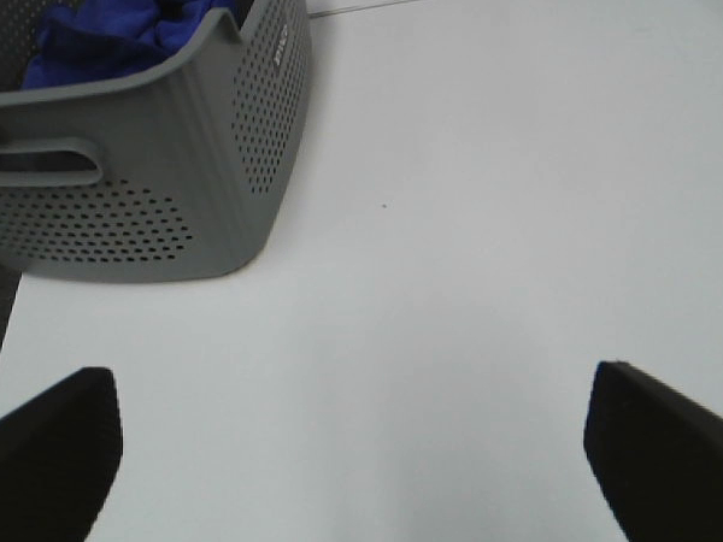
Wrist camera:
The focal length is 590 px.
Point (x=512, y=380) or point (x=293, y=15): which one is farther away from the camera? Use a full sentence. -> Comparing point (x=293, y=15) and point (x=512, y=380), the more distant object is point (x=293, y=15).
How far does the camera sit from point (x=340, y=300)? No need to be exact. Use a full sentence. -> The range from the camera to point (x=340, y=300) is 45 centimetres.
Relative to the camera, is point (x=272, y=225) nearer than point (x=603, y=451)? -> No
